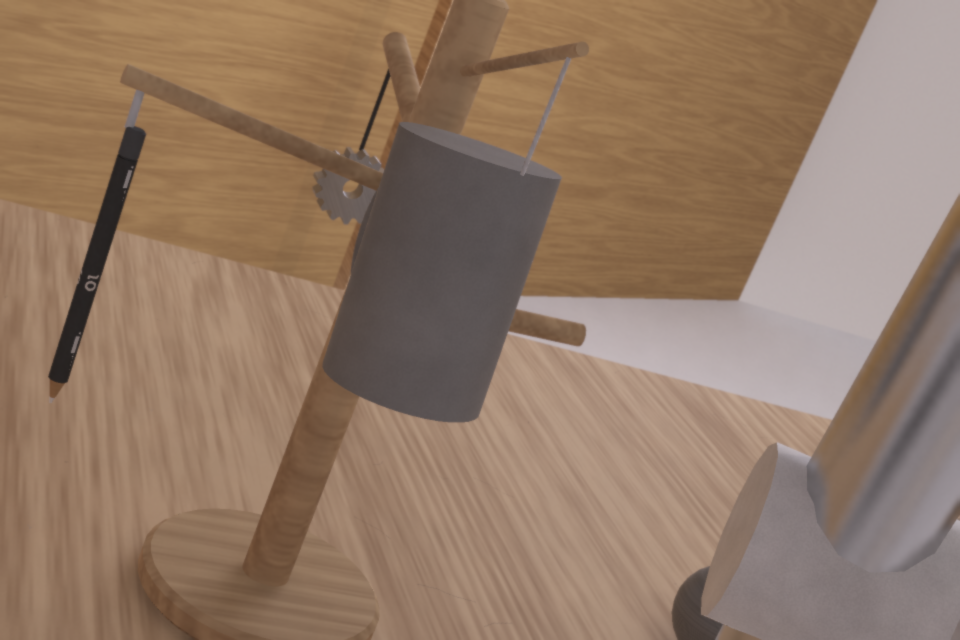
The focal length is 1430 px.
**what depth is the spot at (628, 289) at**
5289 mm

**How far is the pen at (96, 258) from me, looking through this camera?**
588 mm

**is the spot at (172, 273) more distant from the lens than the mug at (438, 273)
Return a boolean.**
true

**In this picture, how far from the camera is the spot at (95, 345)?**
878 mm

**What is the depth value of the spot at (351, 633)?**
658 mm

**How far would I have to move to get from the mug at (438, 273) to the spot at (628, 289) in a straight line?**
4801 mm

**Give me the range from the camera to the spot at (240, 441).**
831 mm

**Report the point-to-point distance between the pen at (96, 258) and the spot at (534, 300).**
4246 mm

